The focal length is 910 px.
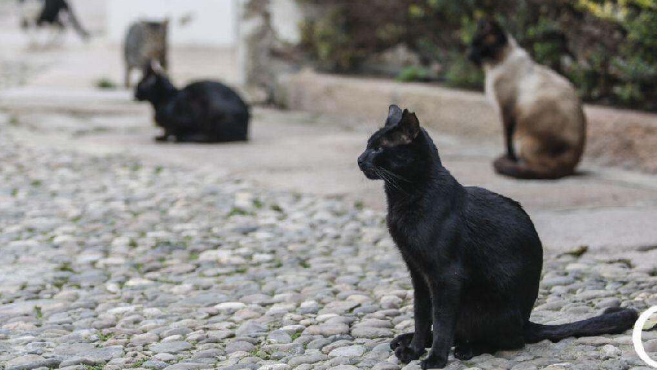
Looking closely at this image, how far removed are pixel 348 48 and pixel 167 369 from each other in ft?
20.5

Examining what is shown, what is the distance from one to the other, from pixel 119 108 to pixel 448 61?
10.9 feet

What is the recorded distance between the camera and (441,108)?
7.17 metres

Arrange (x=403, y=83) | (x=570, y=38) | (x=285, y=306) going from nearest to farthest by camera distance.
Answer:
(x=285, y=306) → (x=570, y=38) → (x=403, y=83)

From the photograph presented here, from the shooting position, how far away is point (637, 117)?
18.2 ft

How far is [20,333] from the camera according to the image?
3111 millimetres

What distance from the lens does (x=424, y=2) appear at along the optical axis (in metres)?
7.80

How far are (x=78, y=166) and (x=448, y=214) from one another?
4.07 meters

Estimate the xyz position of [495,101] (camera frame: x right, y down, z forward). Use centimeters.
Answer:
(104, -52, 564)

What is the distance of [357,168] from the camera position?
19.8 ft

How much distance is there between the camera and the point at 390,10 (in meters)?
8.22

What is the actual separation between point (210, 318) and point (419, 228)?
3.31 ft

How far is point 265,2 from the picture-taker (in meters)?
8.98

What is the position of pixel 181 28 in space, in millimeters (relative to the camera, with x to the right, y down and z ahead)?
(-2567, -2731, 15807)

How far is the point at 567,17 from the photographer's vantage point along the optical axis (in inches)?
250

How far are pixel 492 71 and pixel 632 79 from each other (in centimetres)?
90

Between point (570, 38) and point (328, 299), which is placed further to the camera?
point (570, 38)

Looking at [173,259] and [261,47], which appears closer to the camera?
[173,259]

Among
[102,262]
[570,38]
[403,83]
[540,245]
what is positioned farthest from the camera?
[403,83]

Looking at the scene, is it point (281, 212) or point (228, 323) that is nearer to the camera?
point (228, 323)

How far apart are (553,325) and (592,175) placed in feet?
9.25

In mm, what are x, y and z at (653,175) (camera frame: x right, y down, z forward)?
(1969, -59, 5474)

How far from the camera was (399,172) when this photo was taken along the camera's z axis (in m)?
2.64
